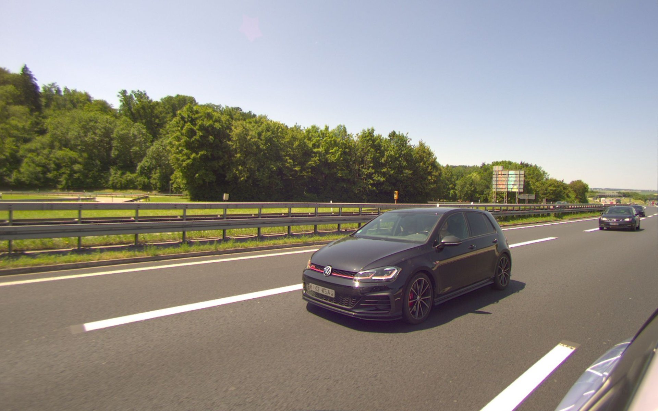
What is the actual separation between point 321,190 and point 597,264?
4518cm

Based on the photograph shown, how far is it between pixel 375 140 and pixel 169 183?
152 ft

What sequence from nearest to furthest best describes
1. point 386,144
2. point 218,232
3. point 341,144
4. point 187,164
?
point 218,232 < point 187,164 < point 341,144 < point 386,144

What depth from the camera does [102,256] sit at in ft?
28.0

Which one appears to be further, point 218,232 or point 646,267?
point 218,232

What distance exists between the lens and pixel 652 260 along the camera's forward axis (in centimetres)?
890

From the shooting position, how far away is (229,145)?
44.5 metres

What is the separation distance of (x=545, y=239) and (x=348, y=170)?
40615mm

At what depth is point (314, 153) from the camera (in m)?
51.2

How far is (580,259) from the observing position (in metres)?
9.19

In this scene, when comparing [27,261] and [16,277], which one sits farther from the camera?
[27,261]

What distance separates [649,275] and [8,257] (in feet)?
45.6

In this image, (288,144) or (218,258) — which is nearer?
(218,258)

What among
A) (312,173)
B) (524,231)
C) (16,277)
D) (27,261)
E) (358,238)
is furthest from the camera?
(312,173)

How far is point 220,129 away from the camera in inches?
1741

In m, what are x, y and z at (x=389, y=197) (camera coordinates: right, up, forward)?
(10.93, 0.68, 57.09)

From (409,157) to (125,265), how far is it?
54.3 m

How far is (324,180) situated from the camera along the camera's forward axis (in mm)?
54474

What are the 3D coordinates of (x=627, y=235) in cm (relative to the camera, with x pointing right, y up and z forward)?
(1430, -153, 1605)

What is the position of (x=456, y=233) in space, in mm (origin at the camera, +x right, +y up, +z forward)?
(2200, -514, 5670)

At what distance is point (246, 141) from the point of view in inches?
1770

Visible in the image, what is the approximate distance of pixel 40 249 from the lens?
8.60m

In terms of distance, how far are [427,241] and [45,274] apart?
760 cm
